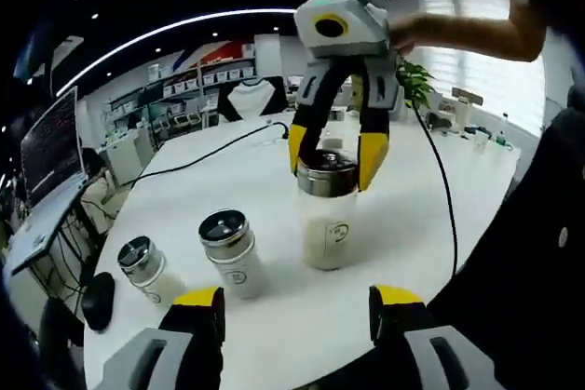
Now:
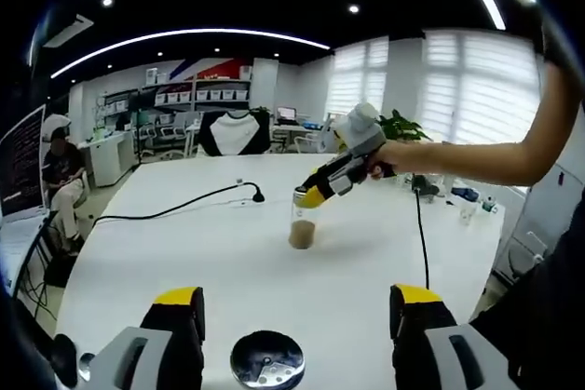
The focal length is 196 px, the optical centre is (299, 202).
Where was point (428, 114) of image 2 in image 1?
[435, 65]
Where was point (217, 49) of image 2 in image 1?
[215, 34]
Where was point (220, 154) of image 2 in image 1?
[241, 118]
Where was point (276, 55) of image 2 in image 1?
[275, 29]
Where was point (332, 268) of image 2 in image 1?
hidden
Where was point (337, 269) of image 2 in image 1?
hidden
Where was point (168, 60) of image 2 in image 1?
[166, 55]
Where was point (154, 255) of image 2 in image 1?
[196, 185]
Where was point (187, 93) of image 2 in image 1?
[194, 80]
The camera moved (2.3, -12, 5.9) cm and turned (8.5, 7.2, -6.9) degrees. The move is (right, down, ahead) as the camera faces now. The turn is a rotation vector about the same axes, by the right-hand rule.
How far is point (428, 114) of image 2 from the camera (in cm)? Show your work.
In image 1: (435, 65)
Lens distortion: too large to triangulate
Estimated depth ≈ 193.0 cm
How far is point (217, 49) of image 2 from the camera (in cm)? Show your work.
In image 1: (215, 34)
Lens distortion: too large to triangulate
Estimated depth ≈ 343.7 cm
